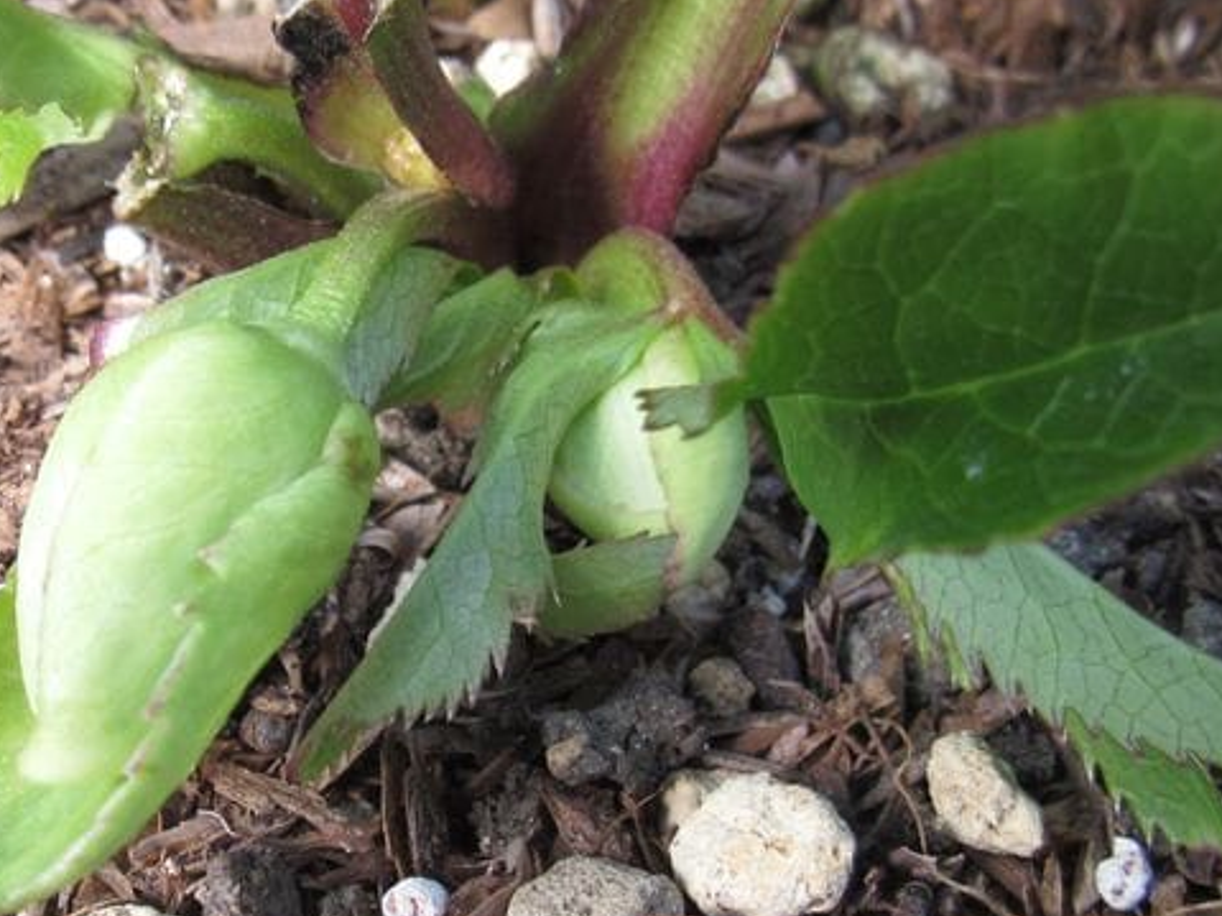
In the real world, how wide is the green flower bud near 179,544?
0.016 m
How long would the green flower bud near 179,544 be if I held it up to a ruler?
0.027 m
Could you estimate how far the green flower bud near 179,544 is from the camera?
0.136 m
